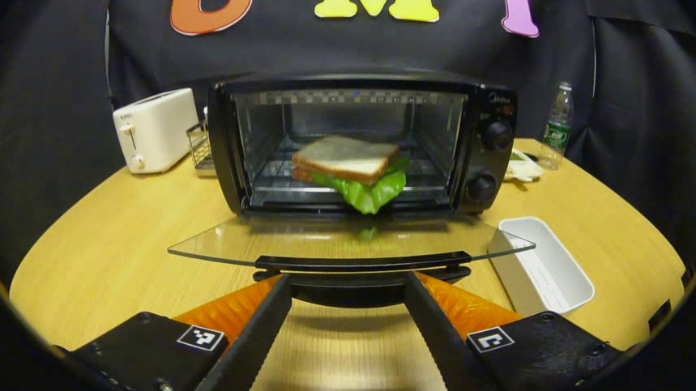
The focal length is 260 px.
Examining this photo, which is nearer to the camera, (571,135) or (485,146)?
(485,146)

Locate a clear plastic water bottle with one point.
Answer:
[557, 115]

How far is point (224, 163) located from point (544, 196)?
46.4cm

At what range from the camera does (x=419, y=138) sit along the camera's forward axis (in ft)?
1.254

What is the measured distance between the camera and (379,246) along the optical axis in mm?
273

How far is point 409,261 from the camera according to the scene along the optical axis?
0.497ft

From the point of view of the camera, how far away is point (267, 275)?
15.3cm

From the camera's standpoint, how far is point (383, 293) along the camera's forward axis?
0.137 m

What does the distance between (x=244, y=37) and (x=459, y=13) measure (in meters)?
0.559

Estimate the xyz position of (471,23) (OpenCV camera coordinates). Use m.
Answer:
(0.327, -0.502, 0.471)

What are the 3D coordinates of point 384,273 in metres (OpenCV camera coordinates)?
(0.021, 0.053, 0.148)

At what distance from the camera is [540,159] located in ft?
1.387

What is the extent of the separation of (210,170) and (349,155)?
26.0 centimetres

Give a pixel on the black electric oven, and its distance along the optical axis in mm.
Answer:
(362,83), 204 mm

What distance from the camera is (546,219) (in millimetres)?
285

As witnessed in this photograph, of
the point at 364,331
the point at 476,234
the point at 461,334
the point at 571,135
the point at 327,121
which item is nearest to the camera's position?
the point at 461,334

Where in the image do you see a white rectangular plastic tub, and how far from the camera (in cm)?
(544, 268), 20.8 cm

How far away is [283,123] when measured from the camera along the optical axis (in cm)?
40.1

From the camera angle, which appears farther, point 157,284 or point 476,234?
point 476,234

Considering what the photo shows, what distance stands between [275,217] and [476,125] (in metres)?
0.247

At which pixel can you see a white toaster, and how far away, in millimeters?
[155,128], 354 millimeters
